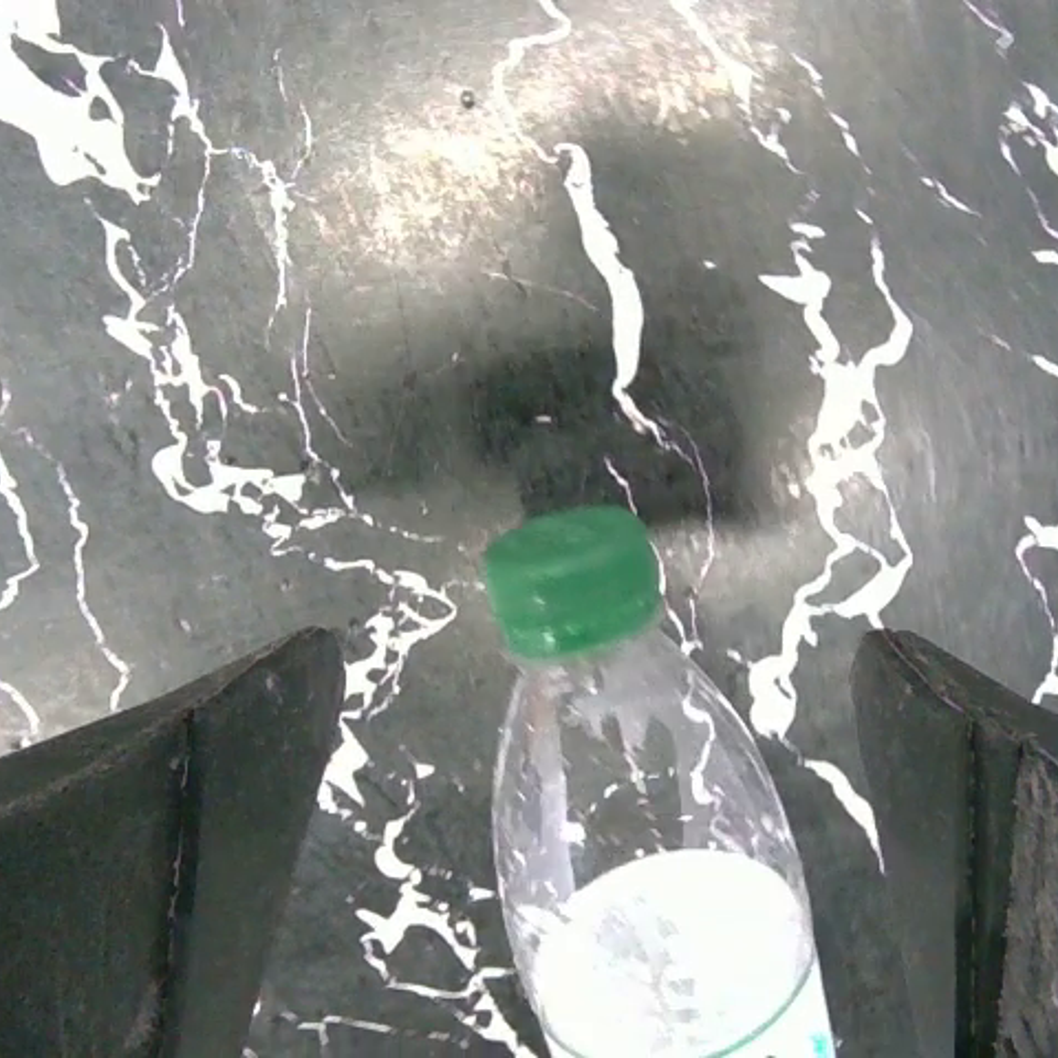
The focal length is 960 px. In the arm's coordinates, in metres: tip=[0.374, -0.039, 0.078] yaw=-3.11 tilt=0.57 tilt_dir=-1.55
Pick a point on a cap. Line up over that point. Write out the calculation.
Cap: at (571, 567)
Going straight down, the gripper lands at: (597, 602)
Offset right in the picture ≈ -0.005 m
Offset up in the picture ≈ 0.006 m
Picture right, in the arm's axes = (cos(yaw), sin(yaw)) = (cos(-3.11), sin(-3.11)) = (-1.000, -0.032)
Picture up, in the arm's axes = (-sin(yaw), cos(yaw)) = (0.032, -1.000)
Move = offset right × picture right + offset up × picture up = -0.005 × (-1.000, -0.032) + 0.006 × (0.032, -1.000) = (0.005, -0.006) m
New position = tip + move = (0.374, -0.039) + (0.005, -0.006) = (0.379, -0.045) m
Length of the move = √(0.005² + (-0.006)²) = 0.008 m
Lined up already (within 0.02 m)? 0.008 < 0.02, so yes
